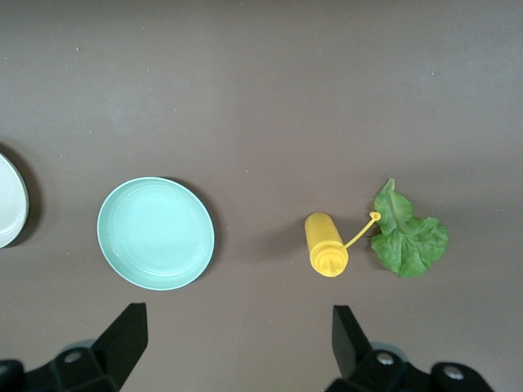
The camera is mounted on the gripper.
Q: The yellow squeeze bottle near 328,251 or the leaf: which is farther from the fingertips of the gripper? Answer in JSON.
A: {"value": "leaf"}
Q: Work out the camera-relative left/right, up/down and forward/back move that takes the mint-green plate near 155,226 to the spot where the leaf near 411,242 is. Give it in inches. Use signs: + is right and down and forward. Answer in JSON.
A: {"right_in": 16.8, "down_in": 1.0, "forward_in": -0.9}
